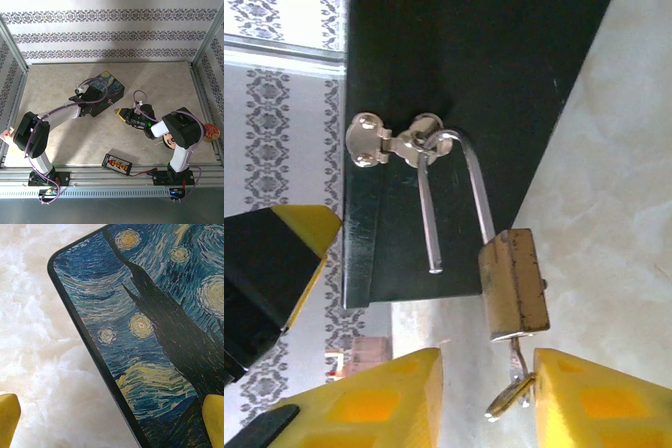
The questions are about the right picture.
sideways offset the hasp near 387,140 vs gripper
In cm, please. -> left by 3.6 centimeters
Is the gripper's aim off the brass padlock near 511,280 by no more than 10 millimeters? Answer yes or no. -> no
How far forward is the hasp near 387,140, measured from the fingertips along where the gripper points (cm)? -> 6.7 centimeters
